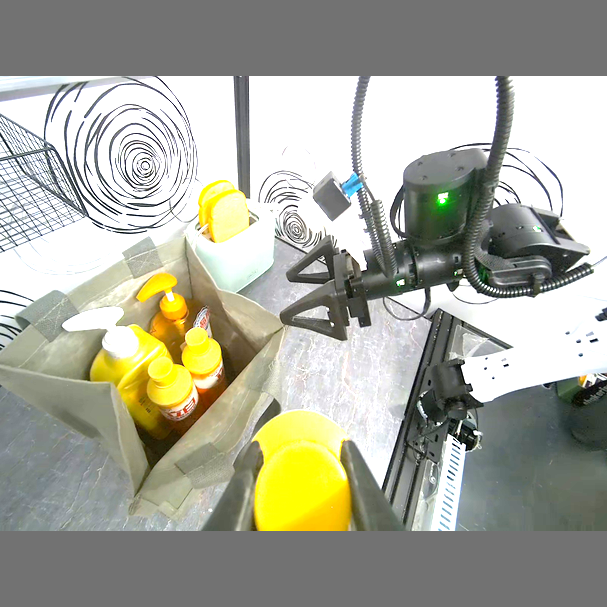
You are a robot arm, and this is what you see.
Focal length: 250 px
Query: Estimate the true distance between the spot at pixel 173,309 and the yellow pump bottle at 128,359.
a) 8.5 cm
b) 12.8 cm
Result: a
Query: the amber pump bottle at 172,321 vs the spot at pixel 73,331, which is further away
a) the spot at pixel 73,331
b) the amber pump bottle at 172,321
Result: b
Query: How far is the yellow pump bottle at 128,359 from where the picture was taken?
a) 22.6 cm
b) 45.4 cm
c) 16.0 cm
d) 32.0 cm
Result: d
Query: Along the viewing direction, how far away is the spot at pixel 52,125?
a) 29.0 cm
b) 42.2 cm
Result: b
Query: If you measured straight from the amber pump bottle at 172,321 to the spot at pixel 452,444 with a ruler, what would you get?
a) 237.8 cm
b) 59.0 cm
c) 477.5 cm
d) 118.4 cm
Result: b
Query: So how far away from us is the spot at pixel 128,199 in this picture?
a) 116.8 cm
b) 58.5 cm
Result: b
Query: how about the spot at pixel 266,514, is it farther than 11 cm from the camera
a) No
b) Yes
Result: a
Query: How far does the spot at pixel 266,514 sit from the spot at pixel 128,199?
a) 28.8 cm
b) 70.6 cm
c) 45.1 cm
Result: b
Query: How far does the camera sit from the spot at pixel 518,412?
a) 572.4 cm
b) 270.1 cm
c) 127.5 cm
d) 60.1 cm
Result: d
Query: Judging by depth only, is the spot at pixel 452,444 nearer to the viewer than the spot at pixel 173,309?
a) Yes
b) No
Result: b
